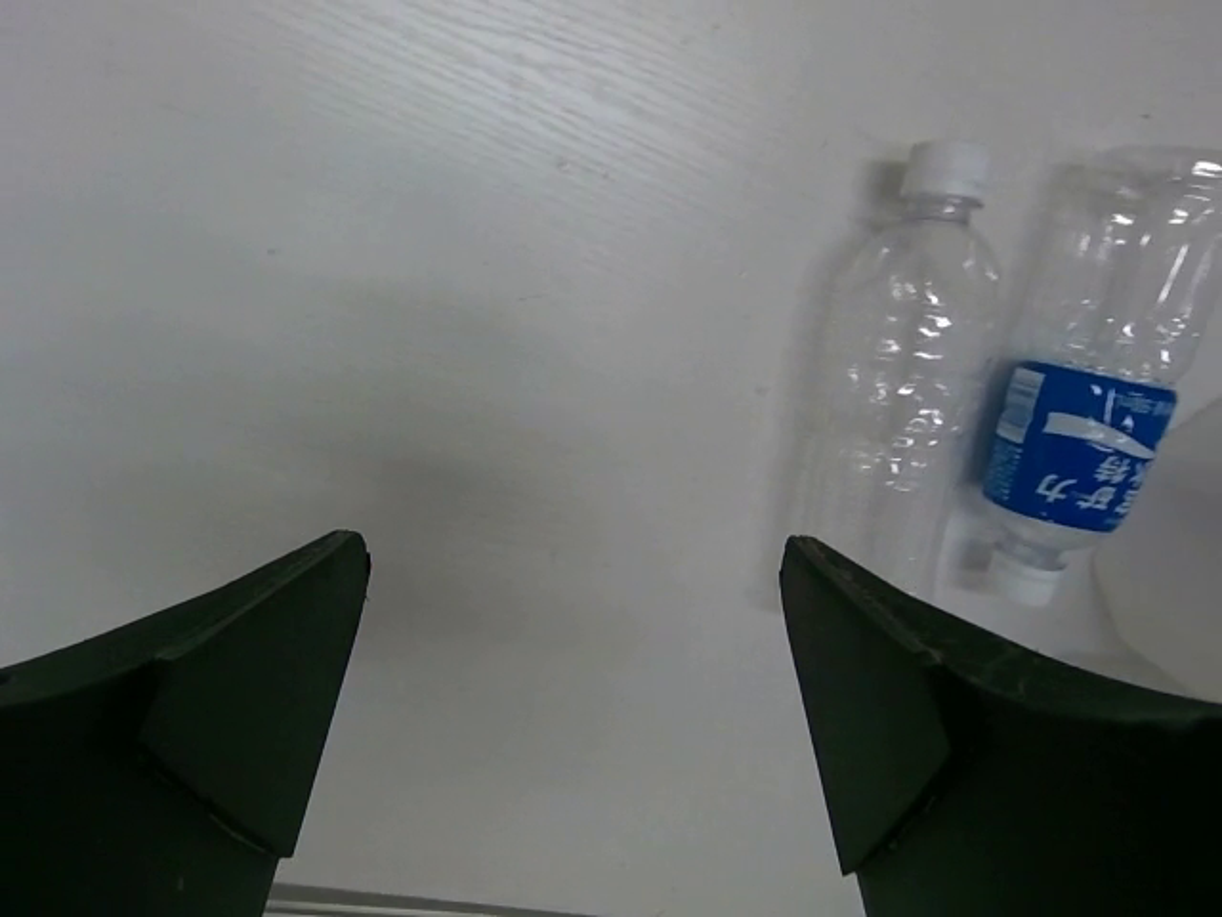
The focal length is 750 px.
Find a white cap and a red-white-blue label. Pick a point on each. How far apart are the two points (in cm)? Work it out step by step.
White cap: pixel (944, 167), depth ≈ 29.8 cm
Red-white-blue label: pixel (1075, 438), depth ≈ 32.2 cm
Gap across the image ≈ 12.8 cm
Depth gap = 32.2 − 29.8 = 2.4 cm
Straight-line distance = √(gap across the image² + depth gap²) = √(12.8² + 2.4²) = 13.0 cm
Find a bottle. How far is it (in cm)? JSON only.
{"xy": [905, 344], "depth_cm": 35.1}
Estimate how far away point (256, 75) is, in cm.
26.6
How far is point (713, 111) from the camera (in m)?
0.30
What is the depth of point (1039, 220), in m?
0.35
